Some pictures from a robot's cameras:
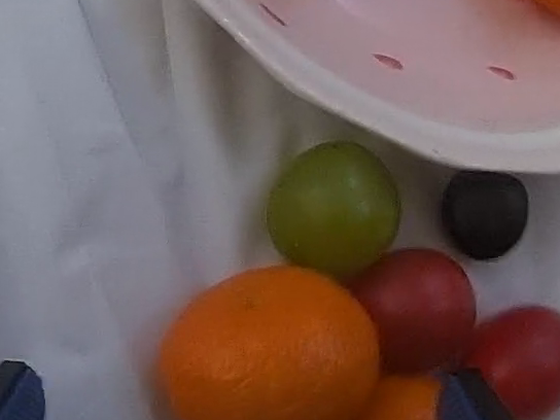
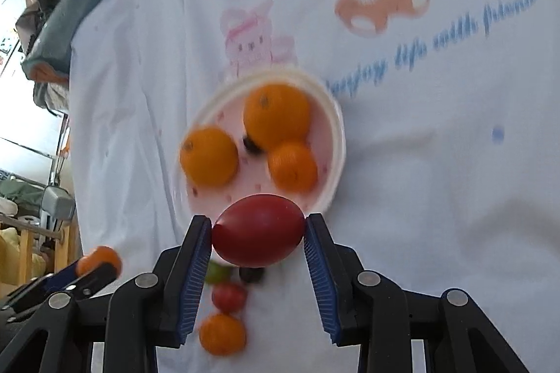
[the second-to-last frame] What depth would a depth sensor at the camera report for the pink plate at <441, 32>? About 18.3 cm from the camera.
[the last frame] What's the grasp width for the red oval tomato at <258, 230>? I'd estimate 4.1 cm.
